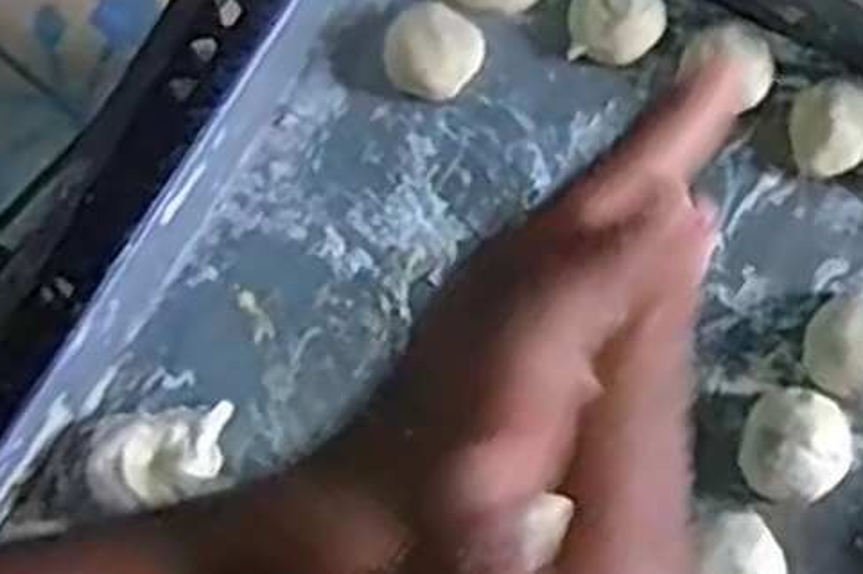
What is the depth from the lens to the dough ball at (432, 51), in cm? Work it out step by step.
Edges: (380, 51), (486, 51)
True size across the line of sight ≈ 5.2 cm
Apparent size = 486 - 380 = 106 px
Focal length ≈ 1280 px
Depth = focal length · true size / apparent size = 1280 · 5.2 / 106 = 62.8 cm
